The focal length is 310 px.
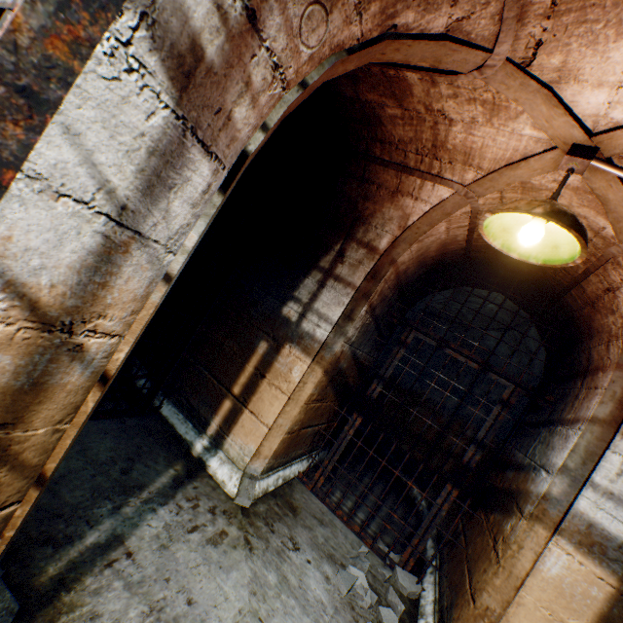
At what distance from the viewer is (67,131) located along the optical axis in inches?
26.7

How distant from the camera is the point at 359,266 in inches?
108

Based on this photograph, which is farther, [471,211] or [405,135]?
[471,211]

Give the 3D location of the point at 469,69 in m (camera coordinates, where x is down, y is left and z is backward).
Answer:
(-1.05, -0.68, -1.35)

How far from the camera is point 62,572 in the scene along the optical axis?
58.3 inches

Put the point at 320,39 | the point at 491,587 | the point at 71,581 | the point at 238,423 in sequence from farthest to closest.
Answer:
1. the point at 238,423
2. the point at 491,587
3. the point at 71,581
4. the point at 320,39

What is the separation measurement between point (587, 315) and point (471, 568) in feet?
7.02

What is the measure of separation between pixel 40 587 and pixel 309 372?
1921mm

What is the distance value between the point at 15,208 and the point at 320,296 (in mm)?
2290

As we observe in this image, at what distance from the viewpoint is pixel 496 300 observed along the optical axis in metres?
4.03

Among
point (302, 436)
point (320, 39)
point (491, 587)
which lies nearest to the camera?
point (320, 39)

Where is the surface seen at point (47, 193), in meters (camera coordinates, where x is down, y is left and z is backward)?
(-0.27, 0.60, -0.70)

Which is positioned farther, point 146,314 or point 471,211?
point 471,211

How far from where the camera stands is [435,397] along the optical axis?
6.05m

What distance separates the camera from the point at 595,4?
1.04m

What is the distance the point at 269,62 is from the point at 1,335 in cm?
105

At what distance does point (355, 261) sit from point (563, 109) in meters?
1.63

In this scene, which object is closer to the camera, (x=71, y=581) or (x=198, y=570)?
(x=71, y=581)

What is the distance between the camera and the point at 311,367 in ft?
8.95

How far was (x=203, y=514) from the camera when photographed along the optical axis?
2.28 meters

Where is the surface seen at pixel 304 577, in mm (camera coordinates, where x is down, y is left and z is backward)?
(1946, 53, -2277)

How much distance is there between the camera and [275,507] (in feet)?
9.27

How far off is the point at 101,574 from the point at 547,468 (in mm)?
2773
